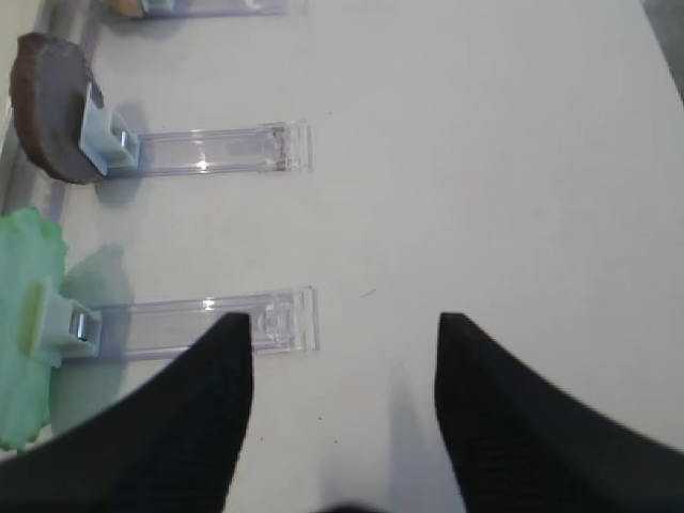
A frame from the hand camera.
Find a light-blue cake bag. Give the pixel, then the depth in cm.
I don't see any light-blue cake bag in this image.
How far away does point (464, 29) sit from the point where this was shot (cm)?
around 41.3 cm
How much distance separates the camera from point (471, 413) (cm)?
around 9.5 cm
